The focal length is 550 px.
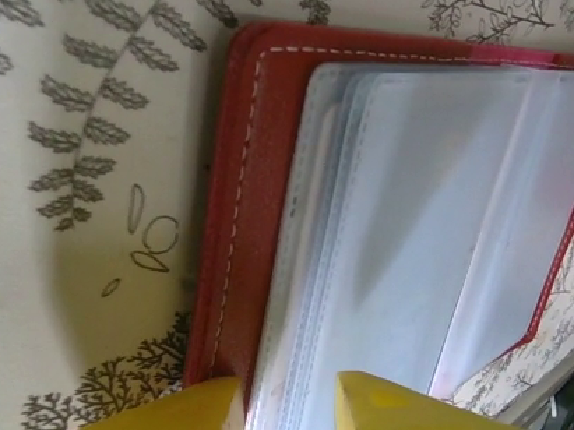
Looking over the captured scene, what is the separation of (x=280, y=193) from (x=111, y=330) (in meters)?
0.031

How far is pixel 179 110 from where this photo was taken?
0.233ft

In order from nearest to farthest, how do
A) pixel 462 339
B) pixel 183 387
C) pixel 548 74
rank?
pixel 183 387 < pixel 548 74 < pixel 462 339

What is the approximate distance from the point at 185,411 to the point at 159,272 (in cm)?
2.0

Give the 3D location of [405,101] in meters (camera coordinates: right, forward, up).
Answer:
(0.019, 0.088, 0.019)

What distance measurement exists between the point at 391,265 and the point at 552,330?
7.81 inches

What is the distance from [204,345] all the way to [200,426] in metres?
0.014

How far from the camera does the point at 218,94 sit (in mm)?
74

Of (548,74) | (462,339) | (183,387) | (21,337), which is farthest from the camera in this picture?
(462,339)

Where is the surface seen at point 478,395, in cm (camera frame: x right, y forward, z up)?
(7.8, 22.2, -7.3)

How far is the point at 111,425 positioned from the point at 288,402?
1.50 inches

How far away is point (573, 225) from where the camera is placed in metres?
0.186

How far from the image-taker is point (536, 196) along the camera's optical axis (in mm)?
150

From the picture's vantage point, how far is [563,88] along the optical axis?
133 millimetres

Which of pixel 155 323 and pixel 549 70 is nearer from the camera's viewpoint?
pixel 155 323

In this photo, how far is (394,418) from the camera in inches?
2.92

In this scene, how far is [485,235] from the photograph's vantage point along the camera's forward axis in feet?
0.446

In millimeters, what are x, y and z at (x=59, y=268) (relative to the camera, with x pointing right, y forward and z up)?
(-29, 69, -7)

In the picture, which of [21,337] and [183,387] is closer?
[21,337]

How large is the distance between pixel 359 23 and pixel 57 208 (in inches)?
2.15

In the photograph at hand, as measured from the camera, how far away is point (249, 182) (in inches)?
2.98

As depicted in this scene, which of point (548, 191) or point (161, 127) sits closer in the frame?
point (161, 127)

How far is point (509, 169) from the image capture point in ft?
0.425
